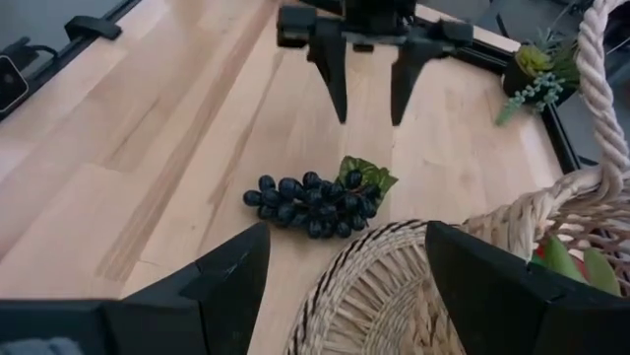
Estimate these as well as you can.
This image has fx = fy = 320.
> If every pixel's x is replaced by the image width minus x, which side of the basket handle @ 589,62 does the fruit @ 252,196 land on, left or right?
Right.
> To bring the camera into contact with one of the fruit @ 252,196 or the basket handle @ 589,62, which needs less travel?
The basket handle.
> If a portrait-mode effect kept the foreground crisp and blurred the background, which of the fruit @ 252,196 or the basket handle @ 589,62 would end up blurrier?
The fruit.
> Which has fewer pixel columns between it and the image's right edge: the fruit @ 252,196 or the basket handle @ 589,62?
The basket handle.
